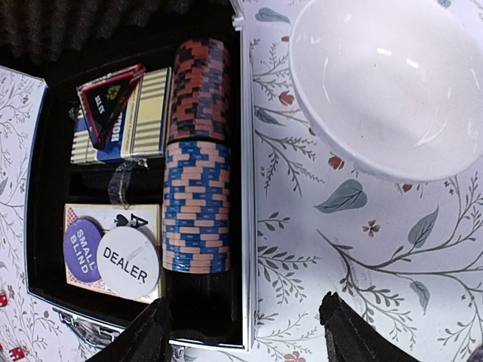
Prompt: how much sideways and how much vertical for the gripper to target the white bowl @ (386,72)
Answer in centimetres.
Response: right 9.8cm, up 9.1cm

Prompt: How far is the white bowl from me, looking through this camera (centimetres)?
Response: 14.7cm

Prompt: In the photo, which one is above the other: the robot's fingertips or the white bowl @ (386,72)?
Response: the white bowl @ (386,72)

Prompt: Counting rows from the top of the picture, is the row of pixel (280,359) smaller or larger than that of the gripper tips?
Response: larger

